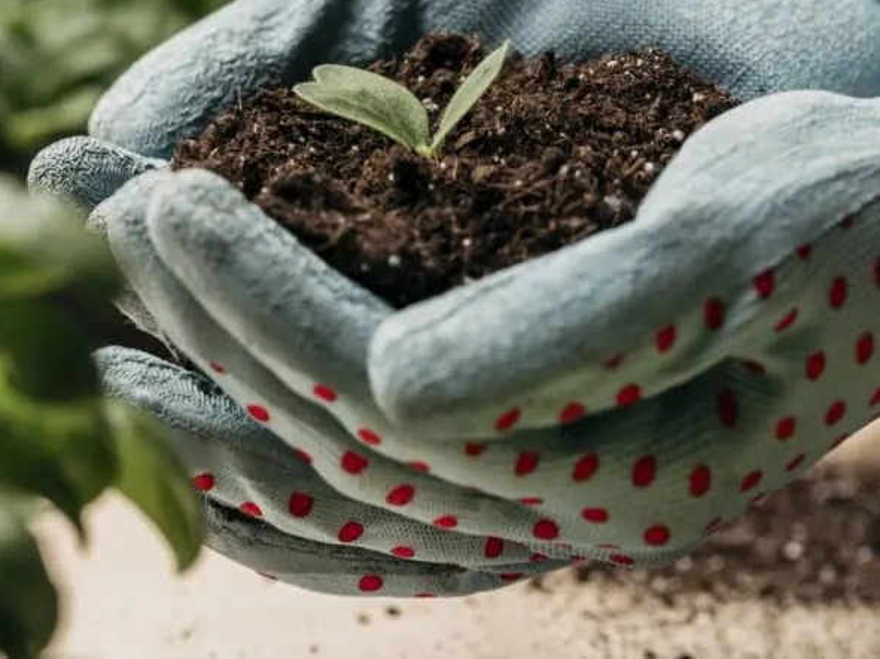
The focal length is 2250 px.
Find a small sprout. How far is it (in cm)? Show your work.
Position in the image: (396, 101)
Endpoints: (294, 92), (478, 100)
Size in pixels = √((478 - 294)² + (100 - 92)²) = 184 px
Real size ≈ 3.3 cm
Depth = focal length · real size / size in pixels = 2250 · 3.3 / 184 = 40.4 cm
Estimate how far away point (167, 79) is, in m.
0.45
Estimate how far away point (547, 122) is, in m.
0.41
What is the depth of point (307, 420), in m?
0.37
